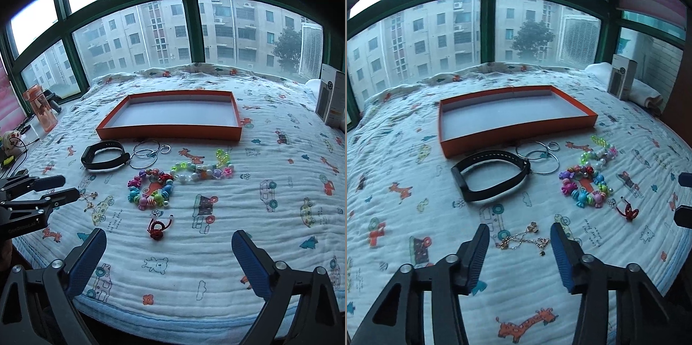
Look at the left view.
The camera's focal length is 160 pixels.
Depth ordering question: the blanket located at [273, 148] in front of the surface at [262, 98] relative to the camera? Answer: Yes
Depth ordering question: the shallow box located at [167, 132] in front of the surface at [105, 118] relative to the camera? Answer: Yes
Depth ordering question: the surface at [257, 114] in front of the surface at [155, 256] relative to the camera? Answer: No
Depth ordering question: the surface at [88, 128] in front of the surface at [269, 200] relative to the camera? Answer: No
Say how far the shallow box located at [167, 132] is from the blanket located at [273, 148]. Give it in centimeters. Just the number. Answer: 20.1
